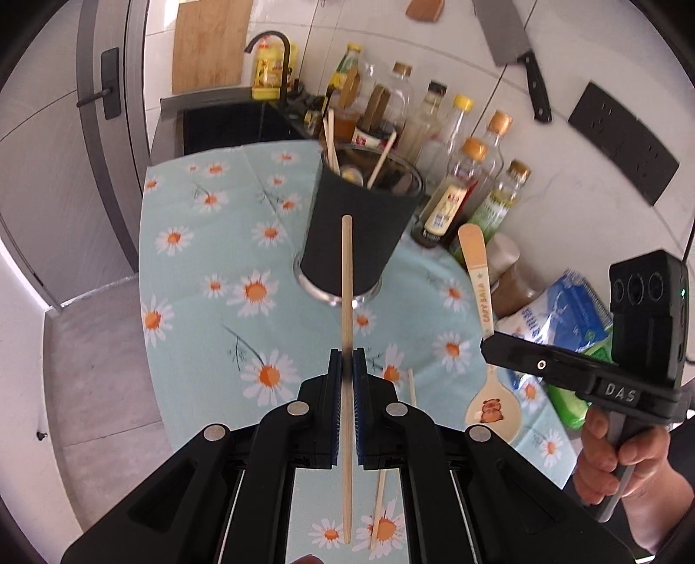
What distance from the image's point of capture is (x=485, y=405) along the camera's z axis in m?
0.16

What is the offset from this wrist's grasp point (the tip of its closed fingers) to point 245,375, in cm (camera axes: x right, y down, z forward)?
(-10.7, 5.3, 12.4)

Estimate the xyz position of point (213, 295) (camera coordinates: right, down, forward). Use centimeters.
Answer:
(-16.5, 0.6, 29.6)

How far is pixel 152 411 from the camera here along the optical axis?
0.84 meters

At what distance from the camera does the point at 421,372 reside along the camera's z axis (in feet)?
1.01

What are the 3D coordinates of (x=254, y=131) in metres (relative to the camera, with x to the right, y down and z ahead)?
(-0.358, -0.600, 0.836)

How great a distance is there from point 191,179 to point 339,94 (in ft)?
1.26

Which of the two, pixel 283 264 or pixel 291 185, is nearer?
pixel 283 264

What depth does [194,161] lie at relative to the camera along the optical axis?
446mm

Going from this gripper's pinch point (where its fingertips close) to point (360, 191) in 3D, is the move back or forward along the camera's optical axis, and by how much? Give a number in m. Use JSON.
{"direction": "forward", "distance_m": 0.081}

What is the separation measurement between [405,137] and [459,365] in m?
0.40

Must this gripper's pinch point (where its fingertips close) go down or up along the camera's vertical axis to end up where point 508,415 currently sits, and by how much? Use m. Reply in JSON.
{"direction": "down", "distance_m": 0.052}

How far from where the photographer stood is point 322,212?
250 millimetres

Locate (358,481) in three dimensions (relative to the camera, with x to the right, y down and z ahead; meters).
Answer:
(0.009, 0.189, 0.216)

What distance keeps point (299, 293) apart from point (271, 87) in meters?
0.86

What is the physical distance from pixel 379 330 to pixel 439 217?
0.20 meters

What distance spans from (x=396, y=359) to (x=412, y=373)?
26mm

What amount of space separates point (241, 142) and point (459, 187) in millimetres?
857

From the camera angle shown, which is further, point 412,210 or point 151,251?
point 151,251

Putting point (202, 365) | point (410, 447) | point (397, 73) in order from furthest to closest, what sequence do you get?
point (397, 73) > point (202, 365) > point (410, 447)

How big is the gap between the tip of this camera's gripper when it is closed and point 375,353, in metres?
0.18

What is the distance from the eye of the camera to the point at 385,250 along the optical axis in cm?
28.4

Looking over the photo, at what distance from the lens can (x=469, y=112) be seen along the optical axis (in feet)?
1.09

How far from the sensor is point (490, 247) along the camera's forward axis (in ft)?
1.20

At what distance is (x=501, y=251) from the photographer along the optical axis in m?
0.35

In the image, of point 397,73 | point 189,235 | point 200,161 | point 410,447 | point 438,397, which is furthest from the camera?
point 200,161

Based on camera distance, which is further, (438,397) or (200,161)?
(200,161)
